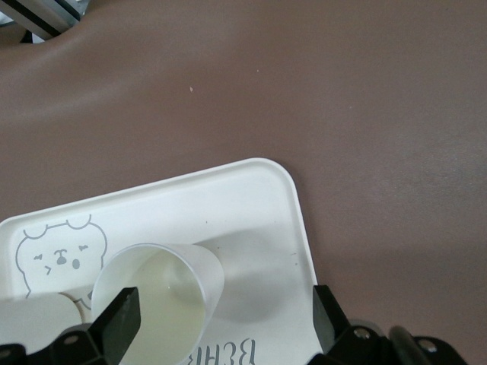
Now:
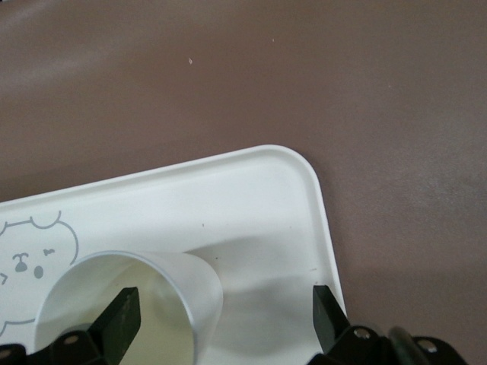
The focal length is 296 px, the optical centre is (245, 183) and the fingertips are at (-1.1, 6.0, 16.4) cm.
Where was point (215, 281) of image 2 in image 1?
[218, 265]
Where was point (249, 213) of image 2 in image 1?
[242, 211]
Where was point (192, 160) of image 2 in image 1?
[196, 172]
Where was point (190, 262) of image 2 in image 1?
[199, 252]
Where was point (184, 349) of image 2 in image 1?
[196, 319]
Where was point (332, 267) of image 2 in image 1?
[307, 251]
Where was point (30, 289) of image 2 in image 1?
[70, 278]
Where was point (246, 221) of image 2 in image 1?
[241, 218]
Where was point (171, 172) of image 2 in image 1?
[179, 181]
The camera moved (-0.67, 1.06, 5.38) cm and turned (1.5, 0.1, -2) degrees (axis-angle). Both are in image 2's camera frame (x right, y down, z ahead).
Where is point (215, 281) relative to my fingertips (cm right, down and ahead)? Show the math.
Same point in image 1: (218, 265)
Lens distortion: small
With the camera's turn undone = (218, 265) rotated by (-1.5, -0.1, 2) degrees = (214, 272)
Shift in y = 272 − 281 = -9 px, too small to triangulate
Depth by eye ≈ 19.1 cm
Right of the camera = (x − centre x) × depth / focal length = (215 − 245) × 19.1 / 296 = -1.9 cm
Down from the camera = (y − centre y) × depth / focal length = (281 − 183) × 19.1 / 296 = 6.3 cm
From the fingertips = (right, down, depth) − fingertips = (-1.9, 6.3, 19.1) − (-1.1, 6.0, 16.4) = (-0.8, 0.3, 2.7) cm
Would closing now pinch that exact spot? no
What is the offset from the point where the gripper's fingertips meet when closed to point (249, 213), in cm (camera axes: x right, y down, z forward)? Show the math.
Same point in image 1: (242, 211)
Lens distortion: small
With the camera's turn undone = (242, 211) rotated by (-1.5, -0.1, 2) degrees = (240, 219)
Shift in x = 240 − 249 = -9 px, too small to triangulate
Depth by eye ≈ 20.2 cm
Right of the camera = (x − centre x) × depth / focal length = (249 − 245) × 20.2 / 296 = 0.3 cm
Down from the camera = (y − centre y) × depth / focal length = (213 − 183) × 20.2 / 296 = 2.0 cm
From the fingertips = (right, down, depth) − fingertips = (0.3, 2.0, 20.2) − (-1.1, 6.0, 16.4) = (1.4, -4.0, 3.8) cm
Would closing now pinch that exact spot? no
